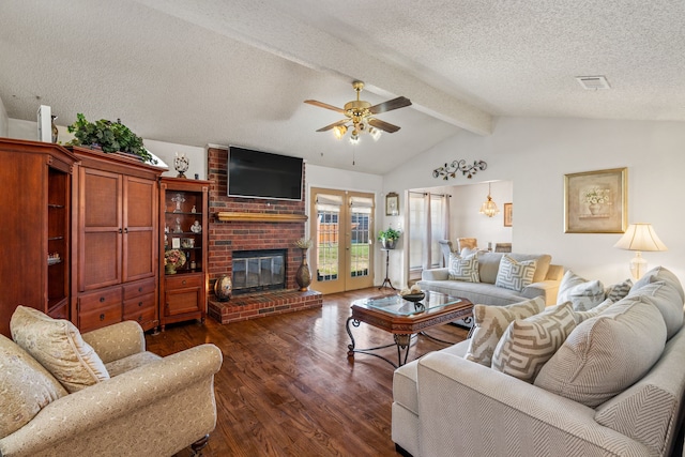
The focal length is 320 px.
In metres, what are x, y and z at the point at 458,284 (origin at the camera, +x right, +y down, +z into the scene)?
(1.56, 0.75, 4.34)

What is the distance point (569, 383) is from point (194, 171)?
4.60m

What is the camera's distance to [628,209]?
367 centimetres

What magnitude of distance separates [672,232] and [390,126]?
125 inches

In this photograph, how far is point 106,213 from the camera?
3125 millimetres

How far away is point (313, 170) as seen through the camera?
5629mm

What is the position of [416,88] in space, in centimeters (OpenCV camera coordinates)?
(78, -148, 342)

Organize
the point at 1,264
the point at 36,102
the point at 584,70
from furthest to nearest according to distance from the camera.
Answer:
the point at 36,102
the point at 584,70
the point at 1,264

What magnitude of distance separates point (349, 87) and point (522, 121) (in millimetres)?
2542

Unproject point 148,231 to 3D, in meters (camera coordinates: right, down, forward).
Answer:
(-2.17, 0.04, 3.62)

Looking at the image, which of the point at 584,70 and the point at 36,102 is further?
the point at 36,102

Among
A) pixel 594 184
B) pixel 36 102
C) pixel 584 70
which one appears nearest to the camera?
pixel 584 70

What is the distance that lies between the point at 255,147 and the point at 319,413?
3.72 metres

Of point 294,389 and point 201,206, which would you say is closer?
point 294,389

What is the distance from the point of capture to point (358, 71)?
2.88m

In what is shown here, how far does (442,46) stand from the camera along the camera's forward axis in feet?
8.27

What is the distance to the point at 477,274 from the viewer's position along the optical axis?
177 inches

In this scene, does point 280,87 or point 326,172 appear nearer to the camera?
point 280,87

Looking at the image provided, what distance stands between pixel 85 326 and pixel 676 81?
5.26 m

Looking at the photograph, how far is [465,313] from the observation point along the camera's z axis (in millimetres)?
3205

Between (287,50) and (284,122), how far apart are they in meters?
1.84

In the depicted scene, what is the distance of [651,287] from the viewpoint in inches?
73.3

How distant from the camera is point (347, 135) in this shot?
4.81 m
